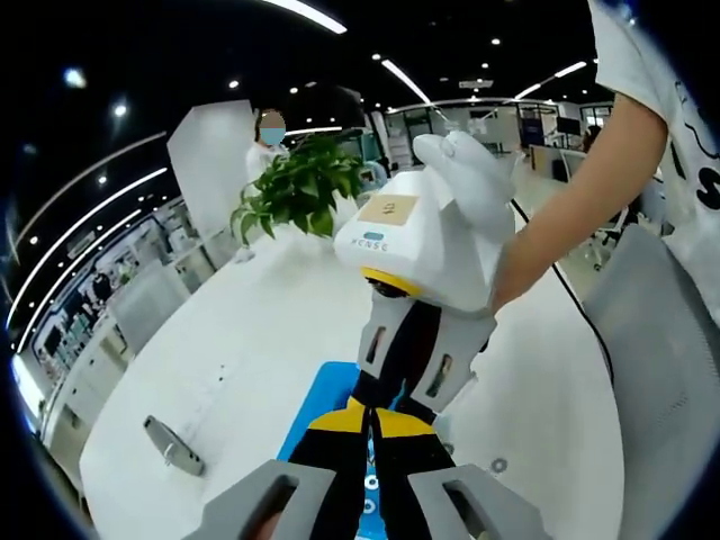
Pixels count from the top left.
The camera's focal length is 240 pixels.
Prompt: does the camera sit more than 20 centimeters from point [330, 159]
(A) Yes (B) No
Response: (A)

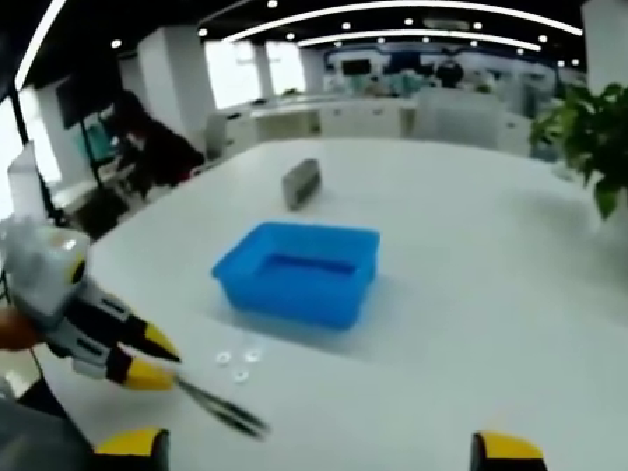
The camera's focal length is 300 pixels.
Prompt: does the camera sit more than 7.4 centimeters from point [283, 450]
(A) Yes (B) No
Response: (A)

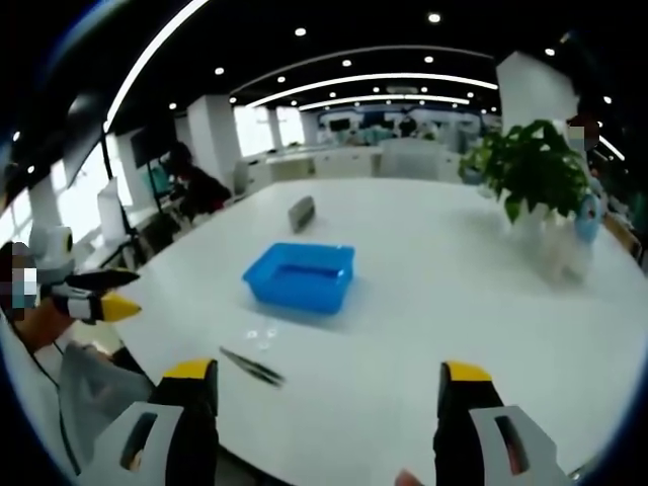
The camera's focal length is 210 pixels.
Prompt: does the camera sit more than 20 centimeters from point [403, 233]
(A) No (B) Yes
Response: (B)

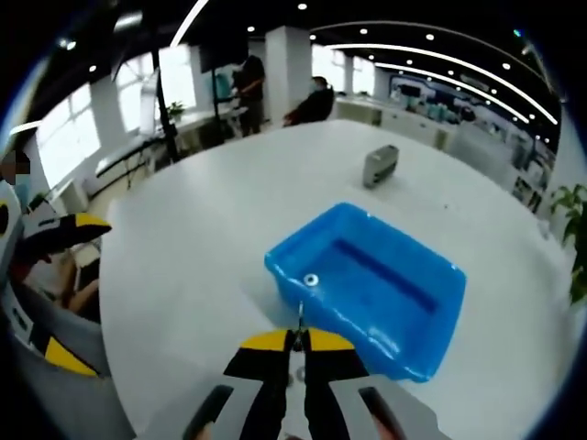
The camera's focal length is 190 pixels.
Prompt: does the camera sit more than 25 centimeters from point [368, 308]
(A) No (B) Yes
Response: (A)

